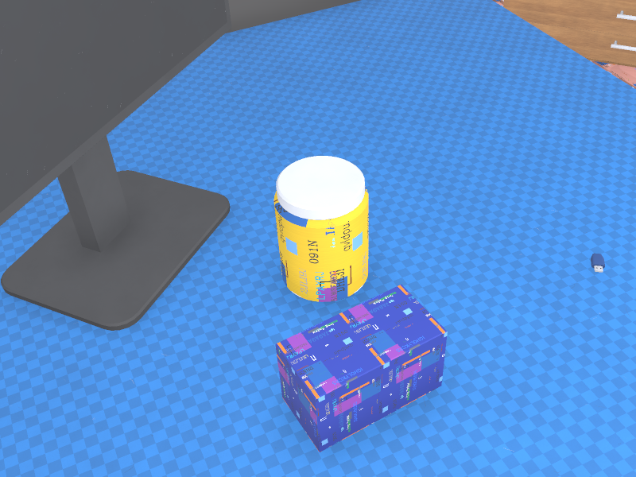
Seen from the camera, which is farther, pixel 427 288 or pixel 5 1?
pixel 427 288

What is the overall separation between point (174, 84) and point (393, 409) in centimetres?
63.6

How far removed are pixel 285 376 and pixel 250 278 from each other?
0.565 ft

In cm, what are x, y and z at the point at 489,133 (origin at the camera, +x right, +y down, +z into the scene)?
(21.9, -13.4, 92.6)

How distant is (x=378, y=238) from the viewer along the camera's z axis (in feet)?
2.58

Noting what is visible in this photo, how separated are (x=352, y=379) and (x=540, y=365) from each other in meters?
0.20

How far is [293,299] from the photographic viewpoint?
726 mm

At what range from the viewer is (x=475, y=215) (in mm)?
808

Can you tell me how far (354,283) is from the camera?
712 mm

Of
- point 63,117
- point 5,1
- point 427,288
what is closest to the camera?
point 5,1

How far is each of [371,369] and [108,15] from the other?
40.8cm

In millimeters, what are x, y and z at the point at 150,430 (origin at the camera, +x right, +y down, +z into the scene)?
(-143, 164, 619)

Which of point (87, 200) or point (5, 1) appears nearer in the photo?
point (5, 1)

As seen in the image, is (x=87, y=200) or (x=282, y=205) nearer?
(x=282, y=205)

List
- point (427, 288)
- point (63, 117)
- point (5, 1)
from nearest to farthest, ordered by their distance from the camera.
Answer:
point (5, 1) < point (63, 117) < point (427, 288)

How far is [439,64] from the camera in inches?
41.94

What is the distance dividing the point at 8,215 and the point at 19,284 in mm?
140

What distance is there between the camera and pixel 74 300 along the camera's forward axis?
0.72m

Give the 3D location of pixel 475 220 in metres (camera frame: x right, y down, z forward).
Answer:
(0.175, -0.020, 0.802)

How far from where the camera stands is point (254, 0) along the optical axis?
1.16m

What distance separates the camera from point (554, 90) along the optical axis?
3.274 ft

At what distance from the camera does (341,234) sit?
659 mm

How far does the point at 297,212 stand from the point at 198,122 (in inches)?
15.06
